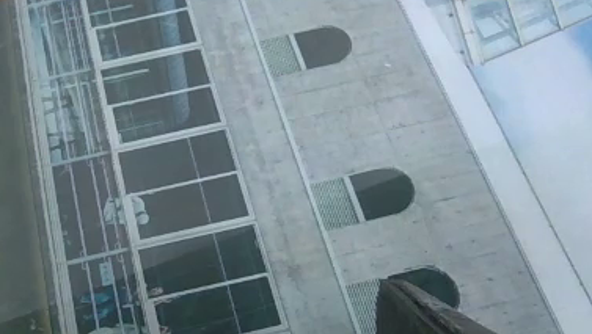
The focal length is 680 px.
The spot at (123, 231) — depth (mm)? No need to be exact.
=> 205 mm
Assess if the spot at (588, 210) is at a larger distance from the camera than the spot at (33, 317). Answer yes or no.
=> Yes
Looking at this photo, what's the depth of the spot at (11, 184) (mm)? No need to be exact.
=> 211 mm
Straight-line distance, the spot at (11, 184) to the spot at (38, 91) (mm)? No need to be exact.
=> 38 mm
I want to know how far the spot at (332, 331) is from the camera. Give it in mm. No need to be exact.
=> 193 mm
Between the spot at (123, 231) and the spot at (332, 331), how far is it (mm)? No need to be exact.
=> 70 mm
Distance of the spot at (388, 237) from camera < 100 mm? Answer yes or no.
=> No
